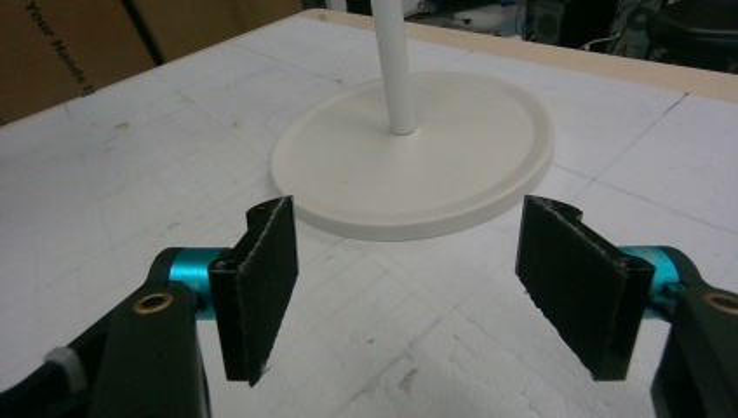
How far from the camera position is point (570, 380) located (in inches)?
5.71

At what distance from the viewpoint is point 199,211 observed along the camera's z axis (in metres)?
0.274

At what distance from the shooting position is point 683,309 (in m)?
0.063

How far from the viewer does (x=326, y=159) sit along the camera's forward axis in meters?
0.276

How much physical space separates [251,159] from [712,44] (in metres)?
0.983

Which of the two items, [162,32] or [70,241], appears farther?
[162,32]

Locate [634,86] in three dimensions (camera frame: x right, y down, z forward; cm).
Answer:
(21.0, -9.7, 29.6)

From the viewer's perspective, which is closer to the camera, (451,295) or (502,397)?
(502,397)

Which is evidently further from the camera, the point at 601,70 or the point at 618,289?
the point at 601,70

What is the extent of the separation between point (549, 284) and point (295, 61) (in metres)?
0.473

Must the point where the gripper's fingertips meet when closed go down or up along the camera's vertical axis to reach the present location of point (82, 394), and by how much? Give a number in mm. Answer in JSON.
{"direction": "down", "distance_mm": 20}

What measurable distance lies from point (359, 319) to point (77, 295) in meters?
0.182

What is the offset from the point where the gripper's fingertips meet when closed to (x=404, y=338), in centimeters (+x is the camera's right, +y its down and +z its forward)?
(0.8, 5.2, 5.8)

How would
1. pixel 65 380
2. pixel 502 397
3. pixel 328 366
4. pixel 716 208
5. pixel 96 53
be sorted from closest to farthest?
pixel 65 380
pixel 502 397
pixel 328 366
pixel 716 208
pixel 96 53

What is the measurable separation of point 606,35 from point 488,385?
179.3 cm

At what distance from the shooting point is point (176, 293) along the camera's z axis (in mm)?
67

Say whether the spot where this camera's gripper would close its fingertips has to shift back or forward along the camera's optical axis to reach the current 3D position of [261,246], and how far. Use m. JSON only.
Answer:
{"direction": "back", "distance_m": 0.033}

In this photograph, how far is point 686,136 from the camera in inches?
9.44

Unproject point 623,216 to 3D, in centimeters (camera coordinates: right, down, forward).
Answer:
(13.6, 0.4, 20.1)

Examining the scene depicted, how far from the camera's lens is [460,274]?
19.2cm

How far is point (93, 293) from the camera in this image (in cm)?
23.0

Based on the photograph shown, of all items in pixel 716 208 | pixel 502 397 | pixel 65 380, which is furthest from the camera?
pixel 716 208

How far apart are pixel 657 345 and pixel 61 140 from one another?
0.562 meters

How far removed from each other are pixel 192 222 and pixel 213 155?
0.089 meters

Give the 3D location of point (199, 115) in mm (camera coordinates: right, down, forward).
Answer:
(-184, -101, 411)

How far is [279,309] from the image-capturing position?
0.287 ft

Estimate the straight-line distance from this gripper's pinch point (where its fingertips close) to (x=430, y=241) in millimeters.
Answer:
104
